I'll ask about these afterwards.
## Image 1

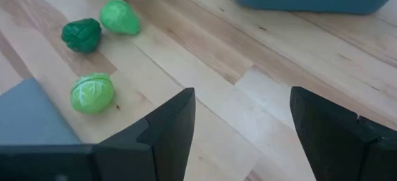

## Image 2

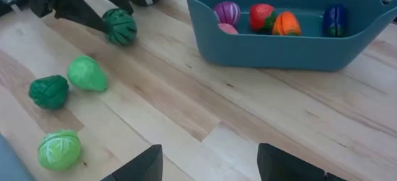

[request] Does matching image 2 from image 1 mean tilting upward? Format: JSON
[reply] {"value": "yes"}
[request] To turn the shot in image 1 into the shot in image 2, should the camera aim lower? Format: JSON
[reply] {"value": "no"}
